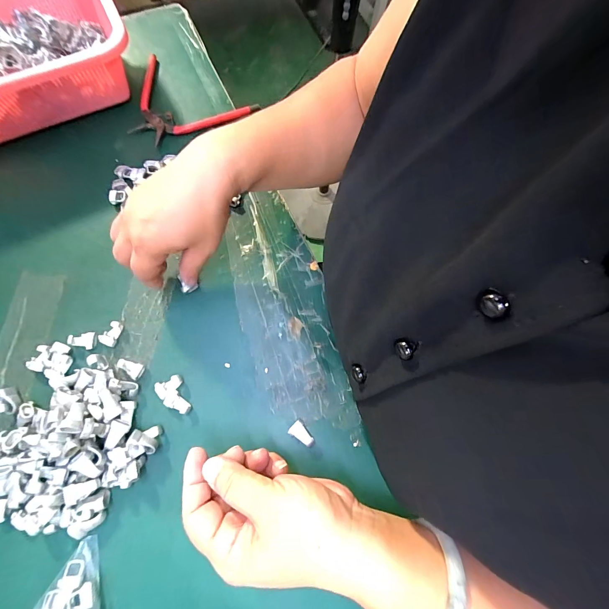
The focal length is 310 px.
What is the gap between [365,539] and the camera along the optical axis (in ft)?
0.587

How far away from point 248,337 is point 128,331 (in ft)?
0.371

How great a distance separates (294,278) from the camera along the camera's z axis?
0.315 meters

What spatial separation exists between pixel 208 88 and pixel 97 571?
503mm

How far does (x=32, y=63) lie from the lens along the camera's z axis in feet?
0.994

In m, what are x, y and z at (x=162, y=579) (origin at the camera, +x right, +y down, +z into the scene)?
(-0.107, 0.208, 0.235)

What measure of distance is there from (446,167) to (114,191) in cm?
33.4

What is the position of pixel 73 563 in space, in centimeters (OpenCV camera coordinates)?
(-17.4, 19.5, 23.4)

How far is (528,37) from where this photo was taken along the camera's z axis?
122 millimetres

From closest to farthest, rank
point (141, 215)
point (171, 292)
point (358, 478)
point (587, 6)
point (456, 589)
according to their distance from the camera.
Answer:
1. point (587, 6)
2. point (456, 589)
3. point (141, 215)
4. point (358, 478)
5. point (171, 292)

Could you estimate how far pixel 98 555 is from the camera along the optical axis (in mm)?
238

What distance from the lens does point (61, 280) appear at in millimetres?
310

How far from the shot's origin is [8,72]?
0.299 m

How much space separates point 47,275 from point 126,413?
0.170m

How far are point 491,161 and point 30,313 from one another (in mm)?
390

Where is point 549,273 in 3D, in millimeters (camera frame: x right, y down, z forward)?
(86, -11, 109)

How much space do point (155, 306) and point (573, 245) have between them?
0.309 m

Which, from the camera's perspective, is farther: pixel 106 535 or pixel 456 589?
pixel 106 535

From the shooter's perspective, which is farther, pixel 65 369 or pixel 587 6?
pixel 65 369

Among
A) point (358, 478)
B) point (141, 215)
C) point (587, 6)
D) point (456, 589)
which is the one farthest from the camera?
point (358, 478)

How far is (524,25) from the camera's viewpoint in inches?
4.82

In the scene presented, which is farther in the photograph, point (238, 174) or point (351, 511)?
point (238, 174)

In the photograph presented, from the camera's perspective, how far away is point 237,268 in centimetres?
31.9
